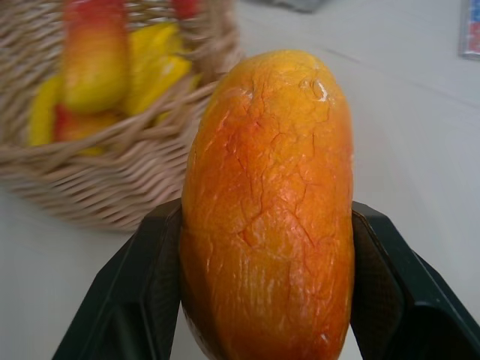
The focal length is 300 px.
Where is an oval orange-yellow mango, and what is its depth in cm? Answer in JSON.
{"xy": [268, 202], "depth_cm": 6.6}
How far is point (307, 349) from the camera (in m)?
0.061
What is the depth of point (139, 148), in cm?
13.9
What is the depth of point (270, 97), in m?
0.078
